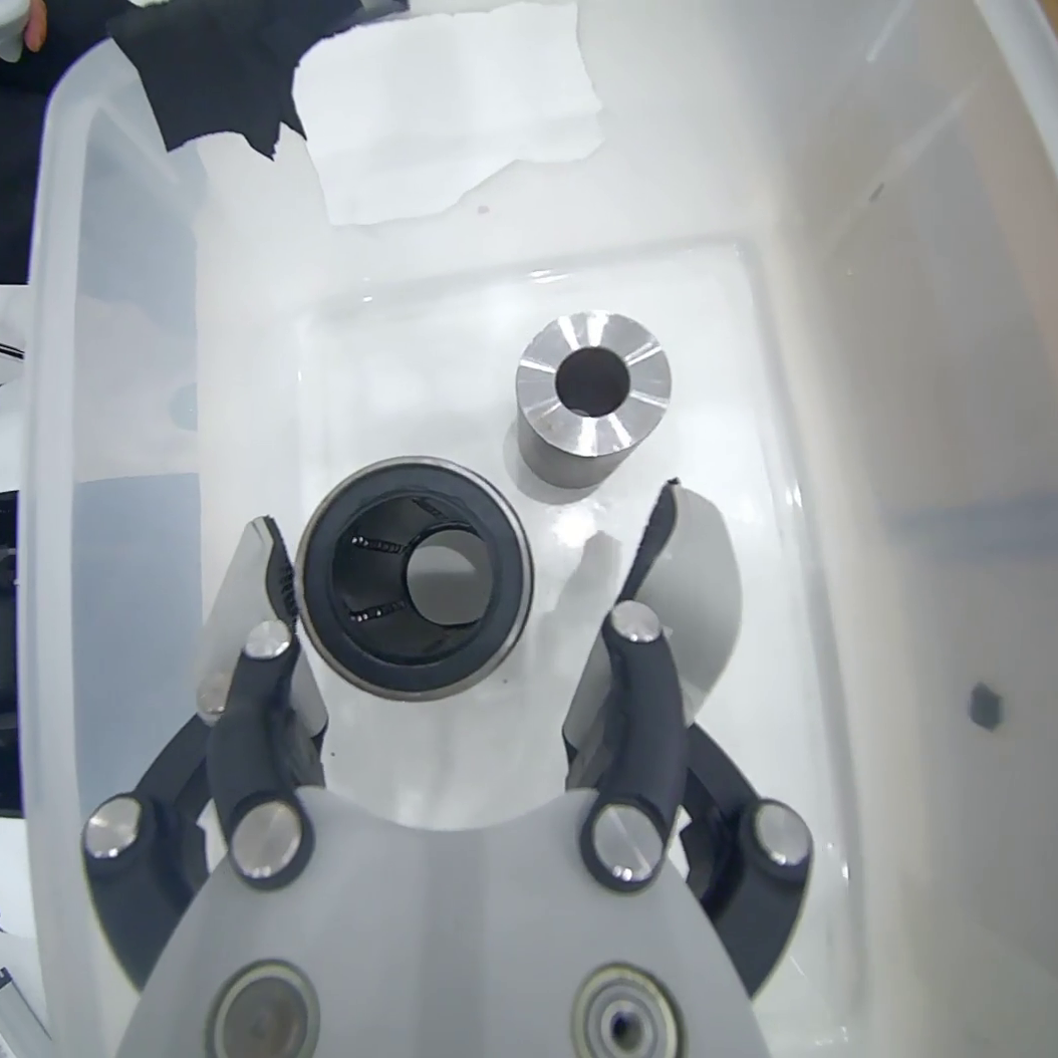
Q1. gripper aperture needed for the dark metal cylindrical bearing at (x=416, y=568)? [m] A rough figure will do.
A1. 0.05

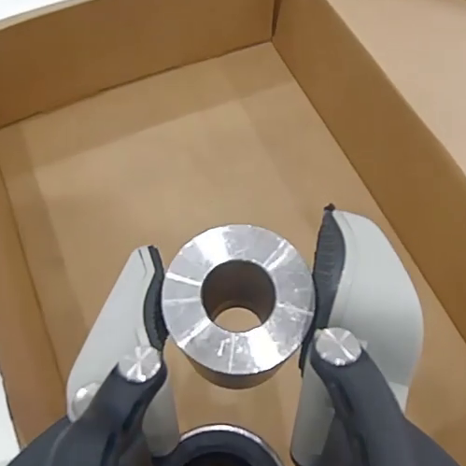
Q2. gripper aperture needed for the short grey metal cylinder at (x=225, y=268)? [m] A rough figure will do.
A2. 0.04

